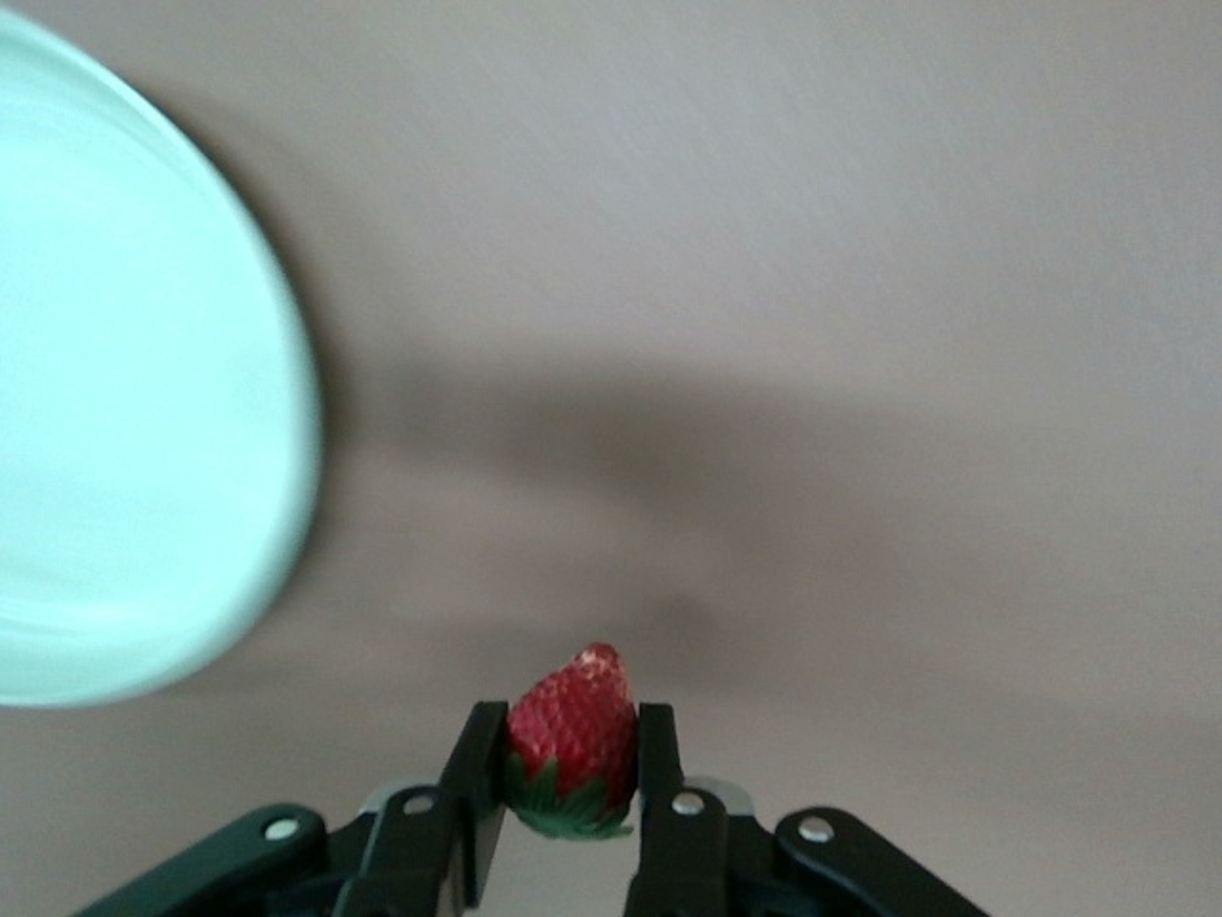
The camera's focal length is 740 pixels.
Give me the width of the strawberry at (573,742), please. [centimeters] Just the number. 2.6
